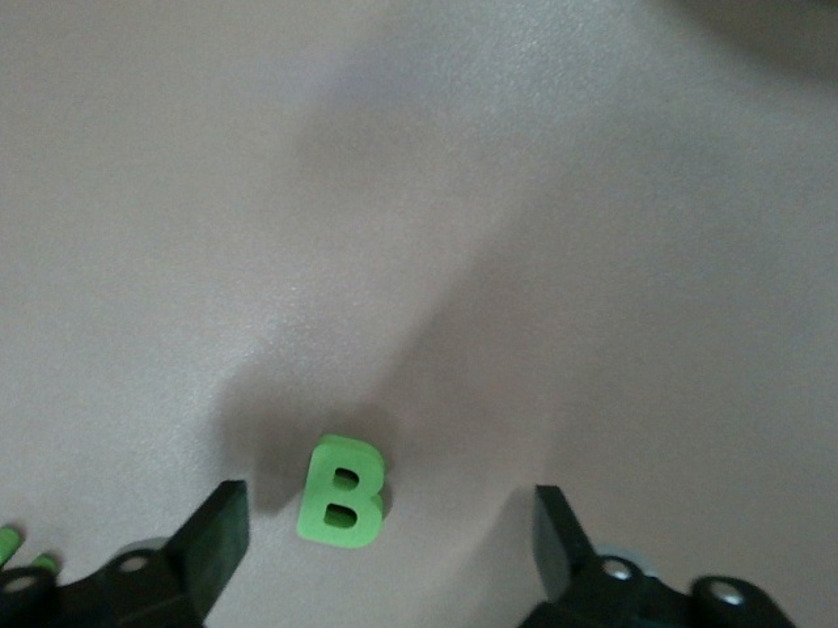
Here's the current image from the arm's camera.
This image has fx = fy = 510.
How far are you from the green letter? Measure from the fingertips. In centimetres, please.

around 1.7 cm

